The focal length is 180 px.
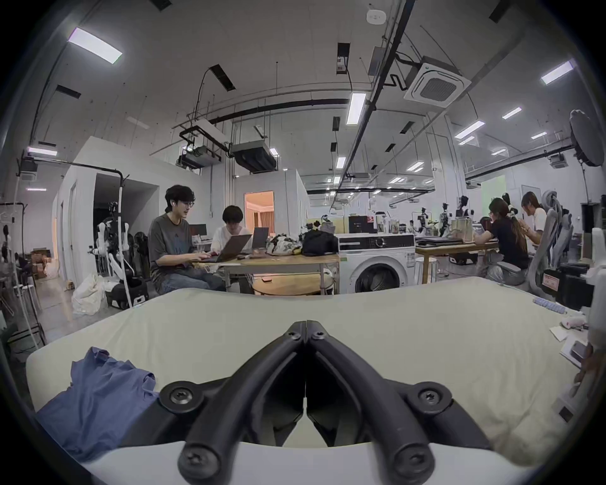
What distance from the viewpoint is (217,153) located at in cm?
506.8

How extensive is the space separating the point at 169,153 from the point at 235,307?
20.592ft

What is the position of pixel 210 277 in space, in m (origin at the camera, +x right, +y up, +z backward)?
(-0.737, -0.272, -1.290)

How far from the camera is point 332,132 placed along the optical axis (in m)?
6.708

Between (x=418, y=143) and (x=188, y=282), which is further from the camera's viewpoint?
(x=418, y=143)

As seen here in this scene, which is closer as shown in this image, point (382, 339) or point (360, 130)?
point (382, 339)

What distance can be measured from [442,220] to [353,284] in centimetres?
477.3

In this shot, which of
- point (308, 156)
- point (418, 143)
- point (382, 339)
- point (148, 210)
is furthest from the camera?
point (308, 156)

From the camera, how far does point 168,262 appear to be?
1078mm

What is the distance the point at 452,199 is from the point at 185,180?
869.9 cm

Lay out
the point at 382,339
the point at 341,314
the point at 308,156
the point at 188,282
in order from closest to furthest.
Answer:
the point at 382,339, the point at 341,314, the point at 188,282, the point at 308,156

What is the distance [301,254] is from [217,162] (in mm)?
5659

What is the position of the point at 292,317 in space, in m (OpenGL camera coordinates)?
(-0.044, -0.294, -0.672)

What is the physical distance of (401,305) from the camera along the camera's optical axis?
0.675m

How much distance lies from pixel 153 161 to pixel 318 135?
254.12 inches

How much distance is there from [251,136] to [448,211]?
7.707 metres

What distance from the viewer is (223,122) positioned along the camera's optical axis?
493.5 cm

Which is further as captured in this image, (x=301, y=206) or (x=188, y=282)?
(x=301, y=206)

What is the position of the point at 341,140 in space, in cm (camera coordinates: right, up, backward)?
(173.2, 461.6, -718.2)

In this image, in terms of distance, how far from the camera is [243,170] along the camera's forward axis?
634.0 cm

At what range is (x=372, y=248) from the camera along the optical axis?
3.878 feet

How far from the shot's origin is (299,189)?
666.4 centimetres

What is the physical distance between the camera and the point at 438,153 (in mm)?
4673
